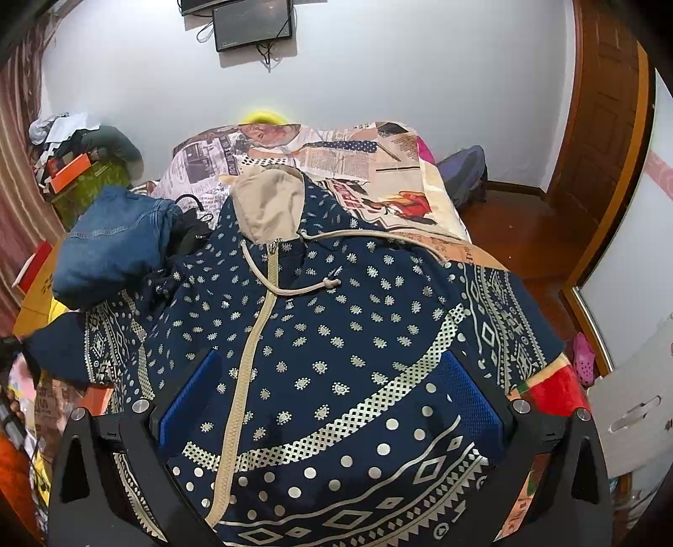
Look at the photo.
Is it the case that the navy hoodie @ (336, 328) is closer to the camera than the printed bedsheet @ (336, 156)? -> Yes
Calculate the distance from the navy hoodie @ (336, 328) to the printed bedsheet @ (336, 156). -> Looks like 53.5 cm.
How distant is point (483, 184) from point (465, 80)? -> Approximately 64.6 cm.
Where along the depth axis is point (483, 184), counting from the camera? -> 125.6 cm from the camera.
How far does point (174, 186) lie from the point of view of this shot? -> Estimated at 51.5 cm.
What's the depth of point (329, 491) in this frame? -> That's 11.5 cm.
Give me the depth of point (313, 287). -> About 25.7 cm from the camera.
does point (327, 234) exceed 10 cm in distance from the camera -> Yes
